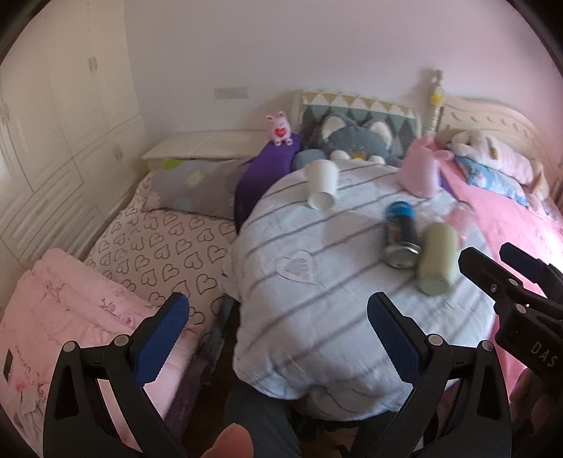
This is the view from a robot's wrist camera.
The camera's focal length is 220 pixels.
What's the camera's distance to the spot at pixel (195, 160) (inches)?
Roughly 46.3 in.
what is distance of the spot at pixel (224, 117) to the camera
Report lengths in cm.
Roughly 138.9 cm from the viewpoint.
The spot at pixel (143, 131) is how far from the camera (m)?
The camera is 1.562 m from the spot at pixel (143, 131).
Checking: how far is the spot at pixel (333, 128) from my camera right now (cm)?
It's about 97.3 cm away.
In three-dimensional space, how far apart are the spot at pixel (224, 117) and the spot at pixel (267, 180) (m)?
Roughly 0.931 m in a straight line.
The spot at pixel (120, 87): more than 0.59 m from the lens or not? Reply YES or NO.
YES.
